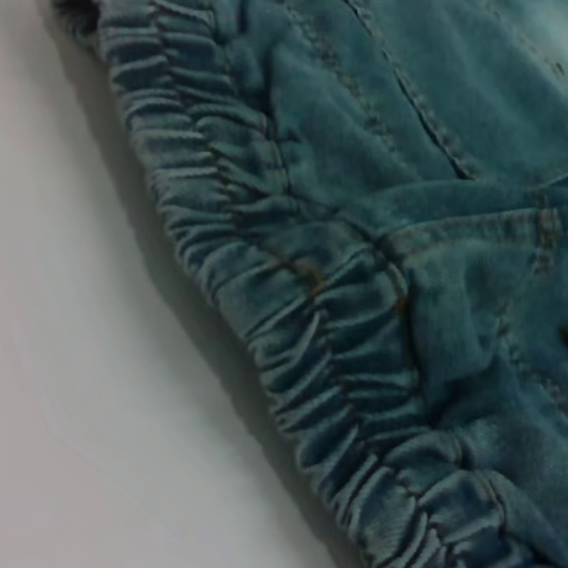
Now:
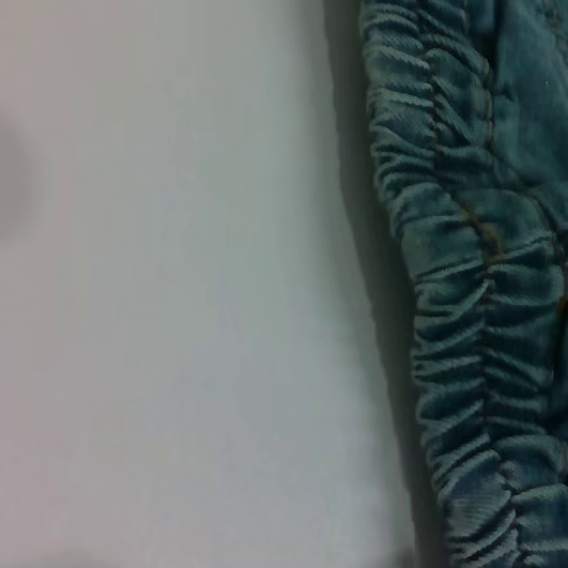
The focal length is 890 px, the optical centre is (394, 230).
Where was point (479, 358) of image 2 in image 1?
[339, 388]
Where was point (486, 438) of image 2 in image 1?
[374, 458]
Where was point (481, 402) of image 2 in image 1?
[356, 427]
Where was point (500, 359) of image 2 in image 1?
[360, 381]
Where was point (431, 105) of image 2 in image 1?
[215, 171]
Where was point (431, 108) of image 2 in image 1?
[216, 173]
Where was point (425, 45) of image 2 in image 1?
[193, 117]
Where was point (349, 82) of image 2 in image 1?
[134, 175]
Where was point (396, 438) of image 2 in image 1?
[283, 496]
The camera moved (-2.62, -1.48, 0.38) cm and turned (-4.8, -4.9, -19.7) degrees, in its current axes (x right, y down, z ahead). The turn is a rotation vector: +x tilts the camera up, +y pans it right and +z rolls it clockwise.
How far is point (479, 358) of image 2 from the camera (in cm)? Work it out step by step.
Same point in image 1: (339, 388)
Lens distortion: small
Corrected for the turn = (339, 388) rotated by (4.8, 4.9, 19.7) degrees = (377, 299)
Disparity in x = 377 - 479 = -102 px
Pixels from centre = 377 - 394 = -17 px
Depth = (focal length * move right - pixels from centre * move ahead) / disparity = (890 * (-2.62) - (-17) * 0.38) / (-102) = (-2331.8 - (-6.46)) / (-102) = -2325.34 / (-102) = 22.8 cm
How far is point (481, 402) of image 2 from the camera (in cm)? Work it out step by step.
Same point in image 1: (356, 427)
Lens distortion: small
Corrected for the turn = (356, 427) rotated by (4.8, 4.9, 19.7) degrees = (380, 340)
Disparity in x = 380 - 481 = -101 px
Pixels from centre = 380 - 394 = -14 px
Depth = (focal length * move right - pixels from centre * move ahead) / disparity = (890 * (-2.62) - (-14) * 0.38) / (-101) = (-2331.8 - (-5.32)) / (-101) = -2326.48 / (-101) = 23.0 cm
